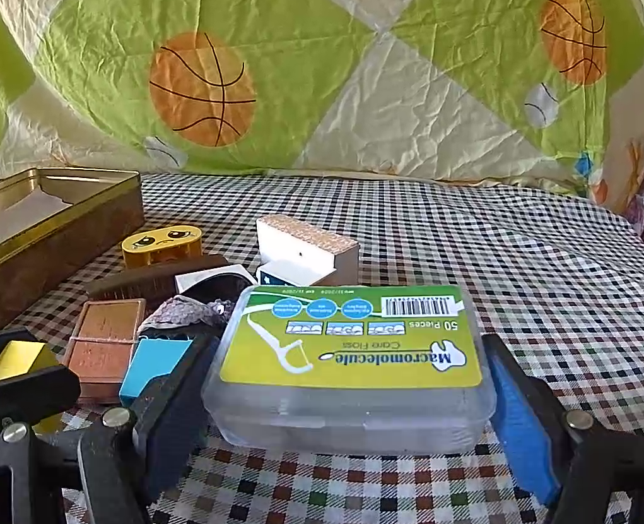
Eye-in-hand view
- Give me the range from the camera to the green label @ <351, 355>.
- 10.1 cm
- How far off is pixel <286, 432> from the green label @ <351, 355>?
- 2.7 cm
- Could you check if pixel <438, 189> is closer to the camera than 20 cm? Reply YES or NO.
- NO
